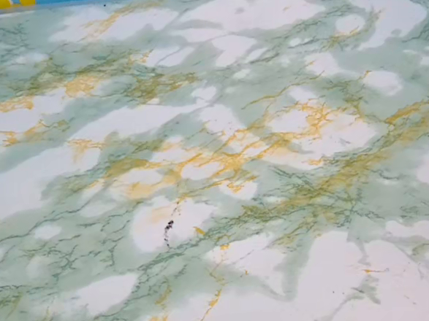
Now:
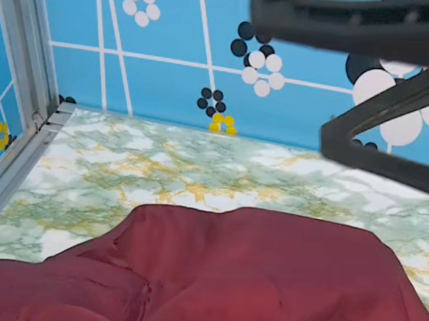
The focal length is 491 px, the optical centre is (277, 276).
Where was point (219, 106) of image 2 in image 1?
out of view
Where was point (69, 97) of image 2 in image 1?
out of view
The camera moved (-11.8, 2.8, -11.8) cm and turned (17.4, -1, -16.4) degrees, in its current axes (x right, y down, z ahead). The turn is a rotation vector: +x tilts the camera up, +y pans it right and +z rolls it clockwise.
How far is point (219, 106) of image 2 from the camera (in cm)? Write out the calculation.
Match in image 1: out of view, so can't triangulate
Depth by eye ≈ 65.5 cm
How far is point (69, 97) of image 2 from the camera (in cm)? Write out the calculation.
Match in image 1: out of view, so can't triangulate
Depth by eye ≈ 65.3 cm
